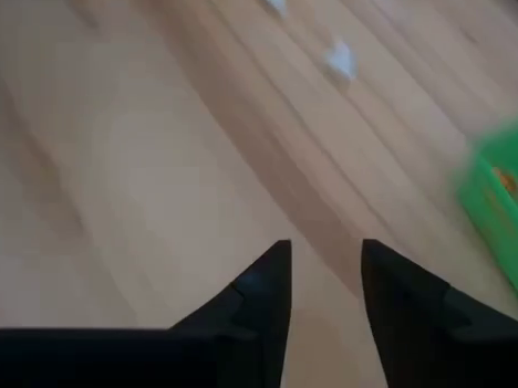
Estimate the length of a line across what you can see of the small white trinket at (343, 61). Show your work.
Physical span ≈ 2.7 cm
Opposite edges: (331, 50), (356, 74)
Span in pixels = √((356 − 331)² + (74 − 50)²) = 35 px
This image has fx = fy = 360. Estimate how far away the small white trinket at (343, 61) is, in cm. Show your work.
Depth = focal length × physical span ÷ span in pixels = 360 × 2.7 ÷ 35 = 27.8 cm
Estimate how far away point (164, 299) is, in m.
0.22
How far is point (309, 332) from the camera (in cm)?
21.7
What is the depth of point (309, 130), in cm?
25.8
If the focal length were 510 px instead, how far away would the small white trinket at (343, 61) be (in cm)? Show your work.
Depth = focal length × physical span ÷ span in pixels = 510 × 2.7 ÷ 35 = 39.3 cm
